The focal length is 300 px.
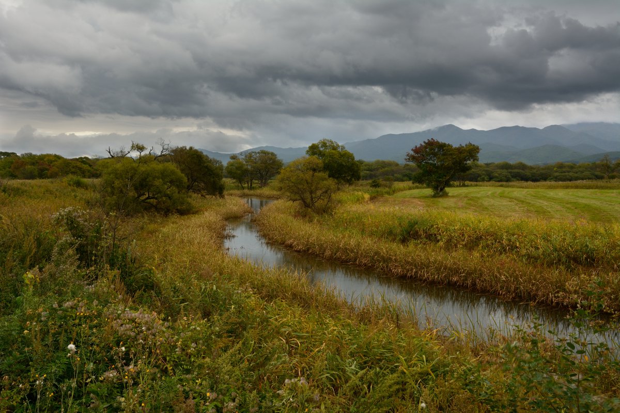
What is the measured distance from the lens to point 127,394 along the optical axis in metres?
2.66

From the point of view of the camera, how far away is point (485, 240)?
1309 centimetres

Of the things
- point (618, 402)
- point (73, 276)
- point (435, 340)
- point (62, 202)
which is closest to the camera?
point (618, 402)

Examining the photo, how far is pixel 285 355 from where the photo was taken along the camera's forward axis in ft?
14.4

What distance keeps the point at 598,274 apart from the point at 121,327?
1264cm

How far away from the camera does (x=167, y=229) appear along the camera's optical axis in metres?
16.6

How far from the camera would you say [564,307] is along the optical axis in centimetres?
907

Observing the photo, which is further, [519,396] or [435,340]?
[435,340]

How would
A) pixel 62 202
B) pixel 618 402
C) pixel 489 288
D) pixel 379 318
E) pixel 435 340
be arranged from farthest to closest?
pixel 62 202
pixel 489 288
pixel 379 318
pixel 435 340
pixel 618 402

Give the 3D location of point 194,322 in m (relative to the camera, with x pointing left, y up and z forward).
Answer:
(1.69, -1.69, 4.35)

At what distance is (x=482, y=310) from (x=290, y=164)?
17.3 m

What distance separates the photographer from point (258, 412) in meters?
3.02

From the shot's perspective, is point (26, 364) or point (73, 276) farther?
point (73, 276)

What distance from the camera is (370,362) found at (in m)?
4.75

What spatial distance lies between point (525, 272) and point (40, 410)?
1208 centimetres

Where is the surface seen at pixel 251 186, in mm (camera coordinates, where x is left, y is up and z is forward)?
(11835, 4014, 60344)

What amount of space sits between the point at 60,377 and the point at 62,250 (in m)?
3.97

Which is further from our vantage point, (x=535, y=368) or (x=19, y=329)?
(x=19, y=329)

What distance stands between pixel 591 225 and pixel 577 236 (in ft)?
5.68

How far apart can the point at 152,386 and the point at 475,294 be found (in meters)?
10.4

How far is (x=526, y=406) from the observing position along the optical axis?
112 inches

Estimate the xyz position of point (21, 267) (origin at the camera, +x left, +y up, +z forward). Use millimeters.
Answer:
(4978, -1058, 5168)

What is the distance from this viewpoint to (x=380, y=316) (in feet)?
25.2
